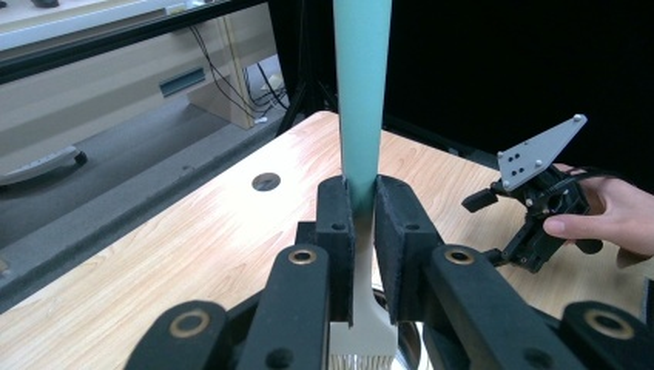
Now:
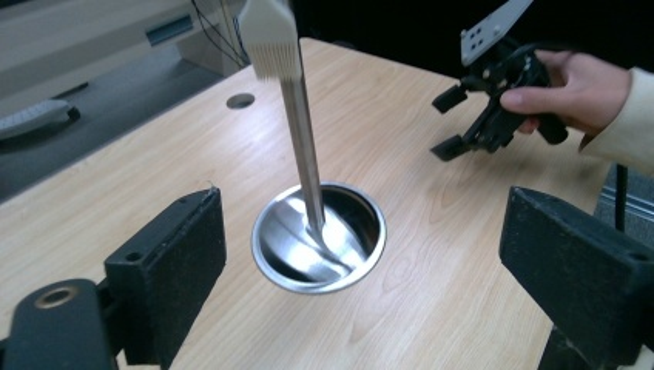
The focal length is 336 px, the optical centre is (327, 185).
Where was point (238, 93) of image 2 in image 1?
[263, 172]
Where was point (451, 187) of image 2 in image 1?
hidden
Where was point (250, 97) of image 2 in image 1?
[276, 177]
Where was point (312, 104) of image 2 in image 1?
hidden
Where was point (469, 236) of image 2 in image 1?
hidden
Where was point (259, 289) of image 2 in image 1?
out of view
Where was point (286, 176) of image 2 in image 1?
hidden
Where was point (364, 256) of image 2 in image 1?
out of view
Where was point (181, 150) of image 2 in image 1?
[209, 238]
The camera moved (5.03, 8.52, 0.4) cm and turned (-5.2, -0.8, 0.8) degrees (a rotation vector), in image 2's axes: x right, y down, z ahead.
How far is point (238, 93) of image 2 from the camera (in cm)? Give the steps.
In image 1: (263, 172)
Lens distortion: small
Corrected for the turn = (263, 172) rotated by (5.2, 0.8, -0.8) degrees = (267, 142)
Disparity in y = 142 - 93 = 49 px
Pixels from centre = 142 - 185 = -43 px
Depth = (focal length × move down - pixels from centre × move ahead) / disparity = (336 × 8.52 - (-43) × 0.4) / 49 = (2862.72 - (-17.2)) / 49 = 2879.92 / 49 = 58.8 cm
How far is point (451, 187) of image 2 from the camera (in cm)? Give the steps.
In image 1: hidden, so can't triangulate
Estimated depth ≈ 39.9 cm
